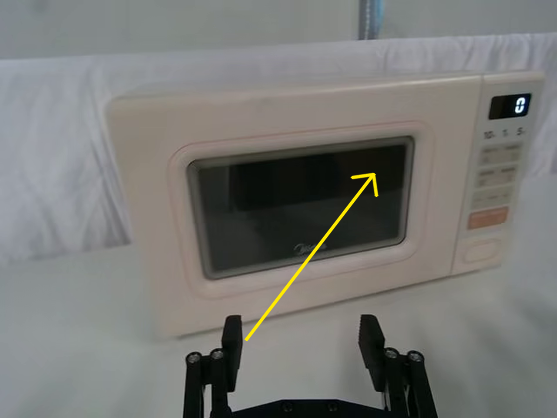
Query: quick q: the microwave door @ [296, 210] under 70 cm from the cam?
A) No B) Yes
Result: B) Yes
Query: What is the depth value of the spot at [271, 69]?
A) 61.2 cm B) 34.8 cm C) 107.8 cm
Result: A) 61.2 cm
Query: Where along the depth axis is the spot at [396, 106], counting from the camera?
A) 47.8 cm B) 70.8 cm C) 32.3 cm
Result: C) 32.3 cm
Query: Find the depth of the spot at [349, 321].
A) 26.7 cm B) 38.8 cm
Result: B) 38.8 cm
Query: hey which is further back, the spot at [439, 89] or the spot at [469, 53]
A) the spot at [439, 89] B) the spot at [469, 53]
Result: B) the spot at [469, 53]
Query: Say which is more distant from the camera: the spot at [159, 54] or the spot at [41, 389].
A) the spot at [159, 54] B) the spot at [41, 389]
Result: A) the spot at [159, 54]
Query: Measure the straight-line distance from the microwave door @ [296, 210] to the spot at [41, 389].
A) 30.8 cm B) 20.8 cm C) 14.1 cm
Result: A) 30.8 cm
